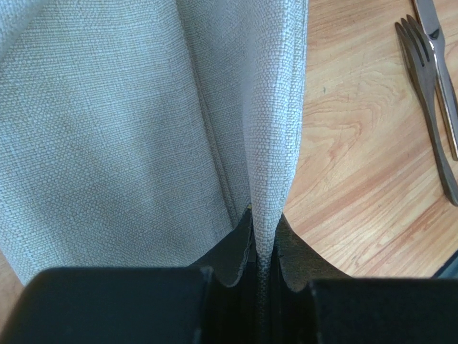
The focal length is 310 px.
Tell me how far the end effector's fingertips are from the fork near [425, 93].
15.8 centimetres

